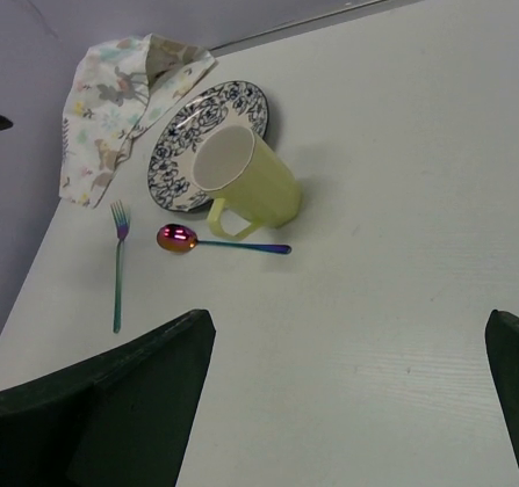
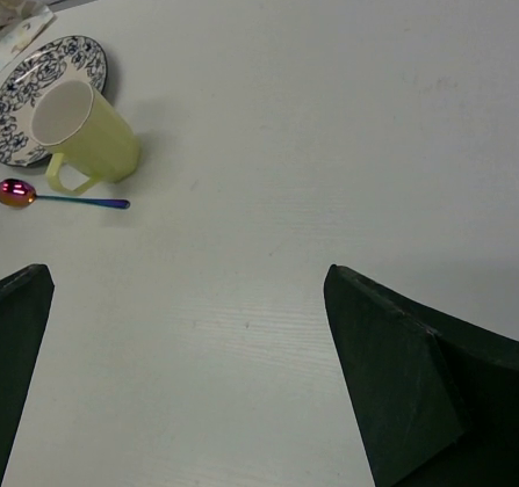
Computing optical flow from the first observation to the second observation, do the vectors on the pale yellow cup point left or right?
left

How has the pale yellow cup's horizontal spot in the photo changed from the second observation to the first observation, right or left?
right

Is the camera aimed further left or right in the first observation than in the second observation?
left

